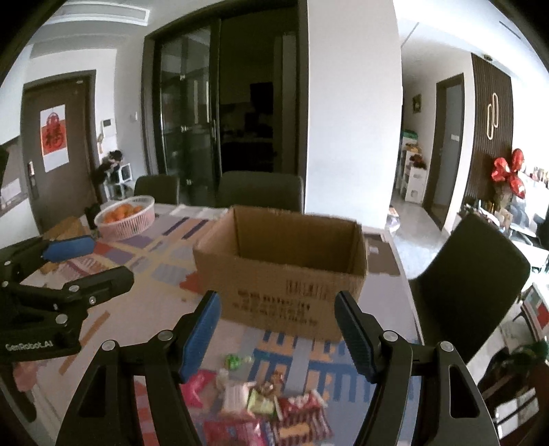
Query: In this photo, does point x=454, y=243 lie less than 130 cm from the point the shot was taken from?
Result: Yes
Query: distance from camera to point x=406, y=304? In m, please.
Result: Point x=406, y=304 sits about 0.36 m away.
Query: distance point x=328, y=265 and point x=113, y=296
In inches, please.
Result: Roughly 14 in in a straight line.
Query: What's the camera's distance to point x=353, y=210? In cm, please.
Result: It's 141 cm away.
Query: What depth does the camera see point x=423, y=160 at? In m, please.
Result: Roughly 2.80 m.
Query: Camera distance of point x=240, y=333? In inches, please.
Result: 13 in or so.
